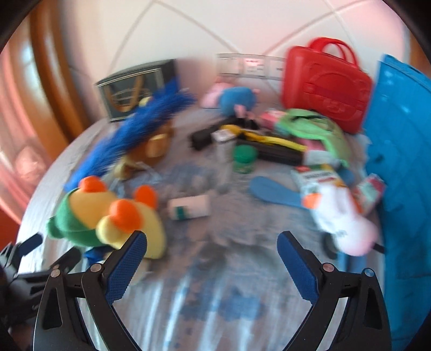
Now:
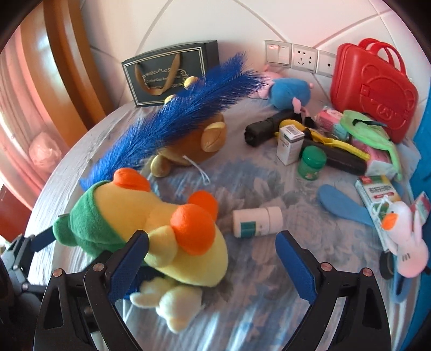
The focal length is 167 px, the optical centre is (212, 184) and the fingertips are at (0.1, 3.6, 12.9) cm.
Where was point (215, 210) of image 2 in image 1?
[155, 202]
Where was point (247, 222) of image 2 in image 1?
[178, 207]
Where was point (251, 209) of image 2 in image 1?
[182, 198]
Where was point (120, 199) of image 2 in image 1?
[86, 201]
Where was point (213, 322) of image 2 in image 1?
[159, 287]
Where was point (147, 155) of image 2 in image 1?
[110, 164]
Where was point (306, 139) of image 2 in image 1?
[240, 140]
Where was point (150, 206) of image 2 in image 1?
[106, 204]
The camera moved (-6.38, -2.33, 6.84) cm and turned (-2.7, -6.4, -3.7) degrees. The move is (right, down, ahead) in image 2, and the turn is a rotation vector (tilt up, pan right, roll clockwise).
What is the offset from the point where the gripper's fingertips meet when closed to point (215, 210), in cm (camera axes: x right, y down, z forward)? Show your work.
Match in image 1: (155, 202)
Lens distortion: too large to triangulate
Depth by eye ≈ 18.8 cm
Right of the camera = (x - centre x) · depth / focal length = (215 - 212) · 18.8 / 167 = 0.3 cm
Down from the camera = (y - centre y) · depth / focal length = (210 - 184) · 18.8 / 167 = 2.9 cm
From the fingertips = (right, down, depth) - fingertips = (0.3, 2.9, 18.8) - (0.1, 3.6, 12.9) = (0.2, -0.7, 5.9) cm
Between the fingers? no
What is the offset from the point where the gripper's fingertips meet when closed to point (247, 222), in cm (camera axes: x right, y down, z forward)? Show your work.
Match in image 1: (178, 207)
Lens distortion: small
With the camera's turn undone = (178, 207) rotated by (2.7, 6.4, 3.7) degrees = (196, 197)
Disparity in x = 196 - 247 = -51 px
Pixels from centre = 196 - 212 = -16 px
Depth = (focal length · move right - pixels from centre · move ahead) / disparity = (167 · (-6.38) - (-16) · 6.84) / (-51) = (-1065.46 - (-109.44)) / (-51) = -956.02 / (-51) = 18.7 cm
Right of the camera ≈ 4.1 cm
Down from the camera ≈ 4.4 cm
From the fingertips = (right, down, depth) - fingertips = (4.1, 4.4, 18.7) - (0.1, 3.6, 12.9) = (4.0, 0.8, 5.8) cm
Between the fingers? no
